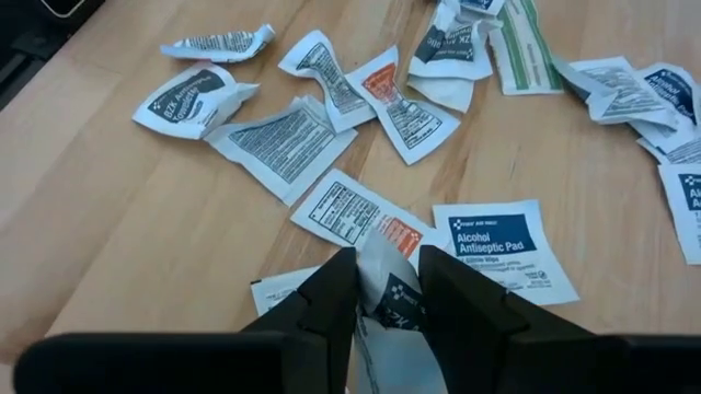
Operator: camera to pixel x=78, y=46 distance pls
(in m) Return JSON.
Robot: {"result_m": 0.198}
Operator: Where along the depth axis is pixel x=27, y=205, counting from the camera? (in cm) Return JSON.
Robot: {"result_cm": 16.0}
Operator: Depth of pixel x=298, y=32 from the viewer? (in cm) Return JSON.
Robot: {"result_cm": 20.5}
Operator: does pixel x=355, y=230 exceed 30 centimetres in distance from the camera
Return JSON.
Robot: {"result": false}
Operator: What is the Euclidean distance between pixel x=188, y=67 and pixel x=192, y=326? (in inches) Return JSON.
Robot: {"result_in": 5.3}
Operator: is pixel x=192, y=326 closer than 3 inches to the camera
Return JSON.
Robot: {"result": false}
